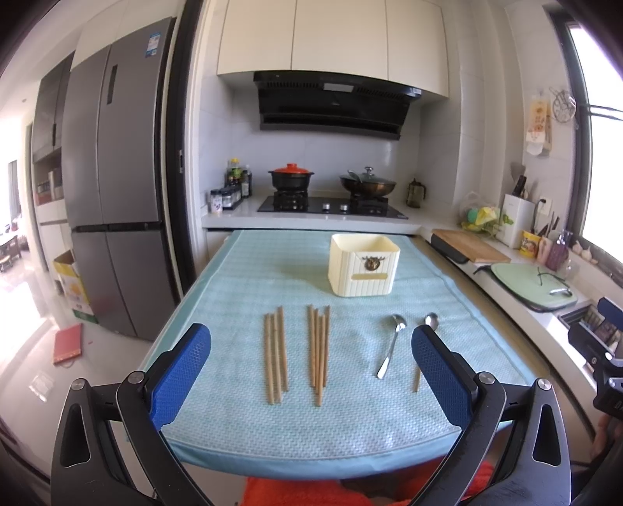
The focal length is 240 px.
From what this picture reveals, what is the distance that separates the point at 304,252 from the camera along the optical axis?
841 mm

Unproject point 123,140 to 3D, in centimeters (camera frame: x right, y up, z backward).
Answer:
(-87.1, 54.6, -77.0)

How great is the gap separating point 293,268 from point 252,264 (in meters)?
0.133

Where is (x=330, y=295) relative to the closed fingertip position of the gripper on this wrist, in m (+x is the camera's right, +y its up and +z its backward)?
(0.053, -0.062, -0.475)

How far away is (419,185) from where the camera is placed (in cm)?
138.9

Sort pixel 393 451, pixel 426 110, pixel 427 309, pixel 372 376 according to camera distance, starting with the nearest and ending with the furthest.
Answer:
pixel 393 451 < pixel 372 376 < pixel 427 309 < pixel 426 110

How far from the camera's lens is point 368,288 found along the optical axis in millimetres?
592

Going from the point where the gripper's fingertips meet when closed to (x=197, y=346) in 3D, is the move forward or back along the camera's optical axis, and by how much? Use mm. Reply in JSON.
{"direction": "back", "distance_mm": 35}

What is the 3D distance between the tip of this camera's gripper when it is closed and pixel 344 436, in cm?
25.4

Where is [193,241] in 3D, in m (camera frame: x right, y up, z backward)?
(-0.516, 0.068, -0.983)

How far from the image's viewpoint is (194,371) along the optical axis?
0.090 metres

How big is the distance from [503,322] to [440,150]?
42.41 inches

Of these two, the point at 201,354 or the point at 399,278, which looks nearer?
the point at 201,354

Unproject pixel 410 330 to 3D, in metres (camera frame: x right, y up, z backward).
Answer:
(0.222, -0.162, -0.482)

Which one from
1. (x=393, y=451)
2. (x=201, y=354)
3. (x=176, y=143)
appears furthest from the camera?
(x=176, y=143)

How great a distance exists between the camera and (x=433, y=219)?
1191 millimetres

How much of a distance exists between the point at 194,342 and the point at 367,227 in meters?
1.020

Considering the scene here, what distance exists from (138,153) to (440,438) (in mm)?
1340

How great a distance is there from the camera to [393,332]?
1.567 feet

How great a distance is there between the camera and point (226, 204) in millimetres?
1119

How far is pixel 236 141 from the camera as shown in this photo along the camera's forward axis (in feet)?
4.524

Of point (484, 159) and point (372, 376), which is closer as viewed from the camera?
point (372, 376)

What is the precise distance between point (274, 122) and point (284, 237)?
796 millimetres

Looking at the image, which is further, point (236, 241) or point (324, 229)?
point (324, 229)

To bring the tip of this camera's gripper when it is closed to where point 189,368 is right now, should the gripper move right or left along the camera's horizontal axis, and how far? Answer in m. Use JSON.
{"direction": "left", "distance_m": 0.051}

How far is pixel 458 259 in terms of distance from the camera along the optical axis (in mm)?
743

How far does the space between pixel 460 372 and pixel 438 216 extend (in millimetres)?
1394
